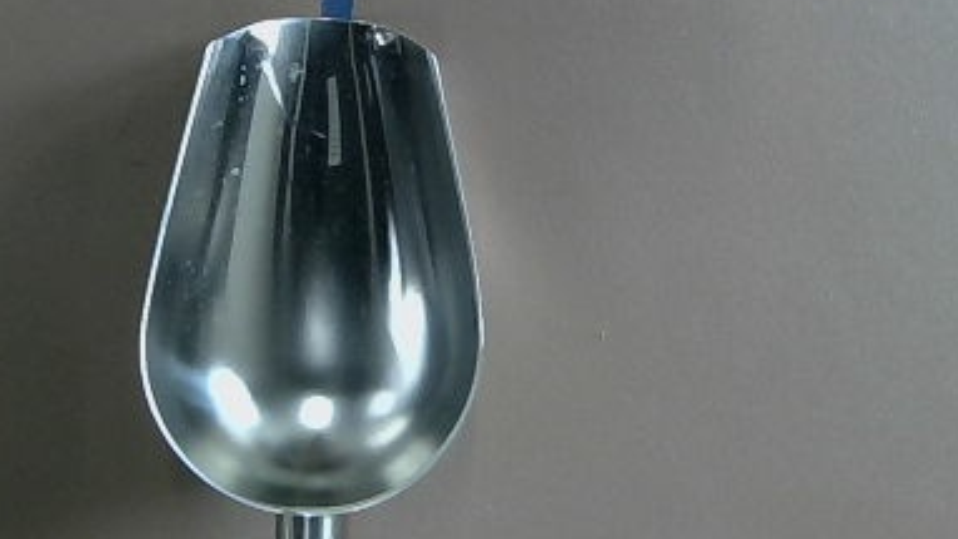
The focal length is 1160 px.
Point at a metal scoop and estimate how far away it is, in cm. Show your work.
Location: (312, 322)
Opposite edges: (146, 391), (470, 391)
Span in pixels = 470 - 146 = 324 px
Physical span ≈ 9.3 cm
Depth = focal length · physical span / span in pixels = 1160 · 9.3 / 324 = 33.3 cm
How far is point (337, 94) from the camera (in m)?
0.357
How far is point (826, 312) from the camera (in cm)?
37.3
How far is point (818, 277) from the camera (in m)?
0.373
